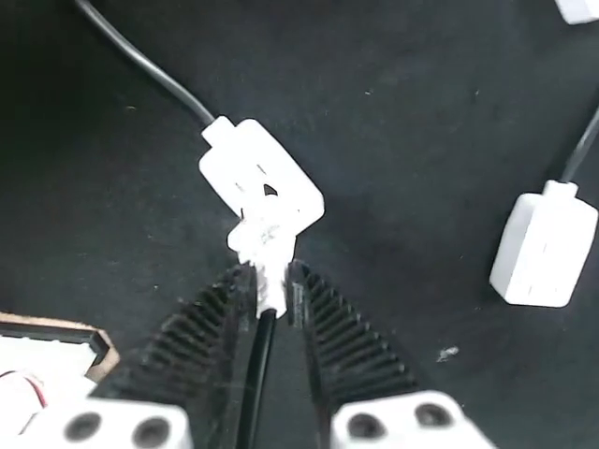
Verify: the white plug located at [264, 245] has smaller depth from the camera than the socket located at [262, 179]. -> yes
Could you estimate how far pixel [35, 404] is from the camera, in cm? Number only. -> 22.0
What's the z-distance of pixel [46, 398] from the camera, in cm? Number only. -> 23.1
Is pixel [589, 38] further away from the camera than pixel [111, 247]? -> no
